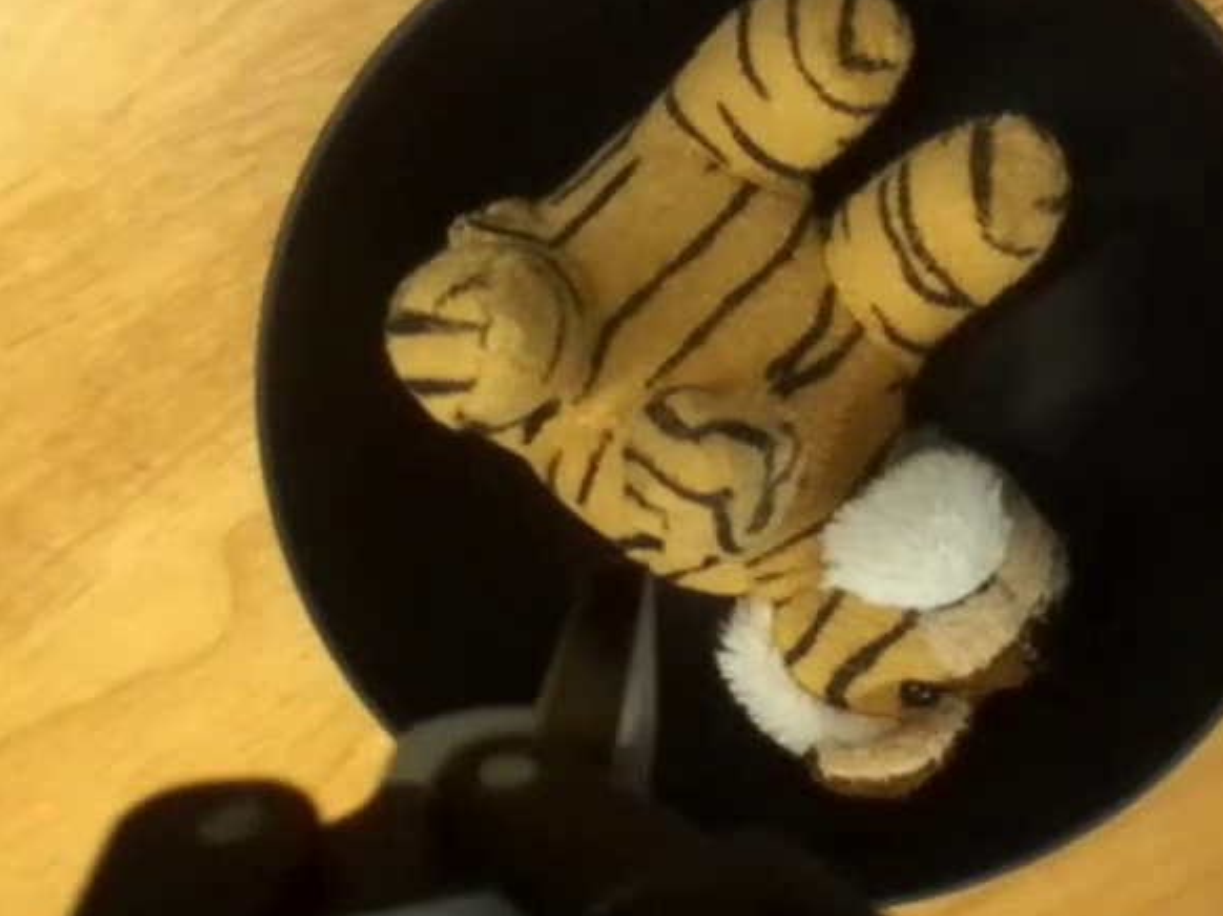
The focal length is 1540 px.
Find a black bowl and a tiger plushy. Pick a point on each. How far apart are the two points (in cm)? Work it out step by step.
Black bowl: pixel (1146, 379), depth: about 28.5 cm
Tiger plushy: pixel (669, 332), depth: about 25.9 cm
Offset in the image plane: about 8.7 cm
Depth offset = 28.5 - 25.9 = 2.6 cm
Distance = sqrt(offset in the image plane^2 + depth offset^2) = sqrt(8.7^2 + 2.6^2) = 9.1 cm
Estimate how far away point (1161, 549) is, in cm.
27.8
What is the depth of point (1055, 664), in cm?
28.4
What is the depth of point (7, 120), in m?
0.303
